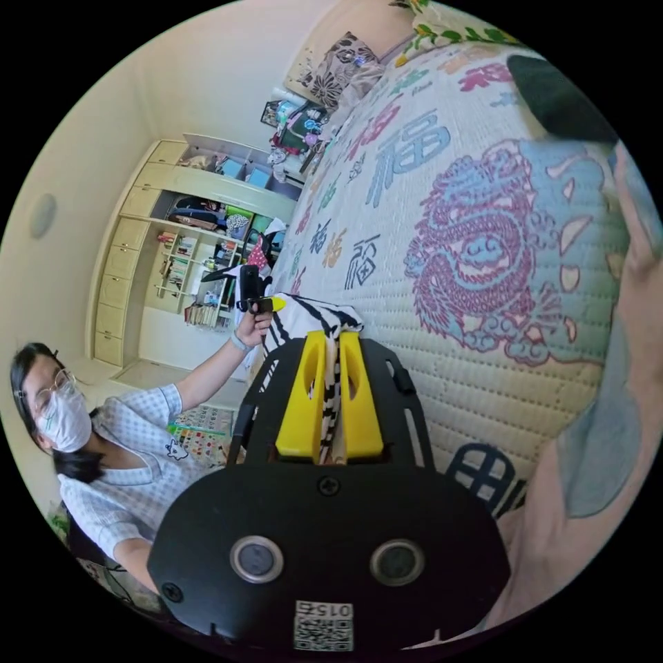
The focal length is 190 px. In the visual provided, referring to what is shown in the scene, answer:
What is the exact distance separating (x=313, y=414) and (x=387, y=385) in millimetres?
34

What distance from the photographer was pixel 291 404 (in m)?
0.07

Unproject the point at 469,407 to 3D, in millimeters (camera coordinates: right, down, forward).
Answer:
(66, 34, 76)

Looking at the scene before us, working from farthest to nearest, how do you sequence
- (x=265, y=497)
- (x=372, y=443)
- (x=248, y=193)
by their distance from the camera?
1. (x=248, y=193)
2. (x=372, y=443)
3. (x=265, y=497)

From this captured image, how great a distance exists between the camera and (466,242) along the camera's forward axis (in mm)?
91

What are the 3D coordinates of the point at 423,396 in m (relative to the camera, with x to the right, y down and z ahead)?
(0.052, 0.034, 0.102)

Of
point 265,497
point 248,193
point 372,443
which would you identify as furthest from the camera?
point 248,193

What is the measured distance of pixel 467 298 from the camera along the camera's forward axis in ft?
0.29

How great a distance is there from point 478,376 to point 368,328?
0.316ft

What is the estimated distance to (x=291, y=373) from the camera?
3.46 inches

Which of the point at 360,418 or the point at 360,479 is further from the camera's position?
the point at 360,418

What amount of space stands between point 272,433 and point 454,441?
0.281 feet

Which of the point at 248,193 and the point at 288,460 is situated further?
the point at 248,193

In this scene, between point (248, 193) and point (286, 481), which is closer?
point (286, 481)

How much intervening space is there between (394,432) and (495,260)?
0.10m

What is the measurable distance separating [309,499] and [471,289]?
0.380 feet

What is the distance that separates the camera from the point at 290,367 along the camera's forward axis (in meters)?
0.09

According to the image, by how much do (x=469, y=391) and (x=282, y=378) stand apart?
9.0 centimetres

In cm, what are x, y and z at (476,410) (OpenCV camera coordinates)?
(6.8, 3.5, 7.3)

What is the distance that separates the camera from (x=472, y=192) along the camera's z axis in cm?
8.6

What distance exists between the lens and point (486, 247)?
0.08 meters

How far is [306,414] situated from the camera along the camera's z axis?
2.78 inches

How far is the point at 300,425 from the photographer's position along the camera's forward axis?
2.62 inches
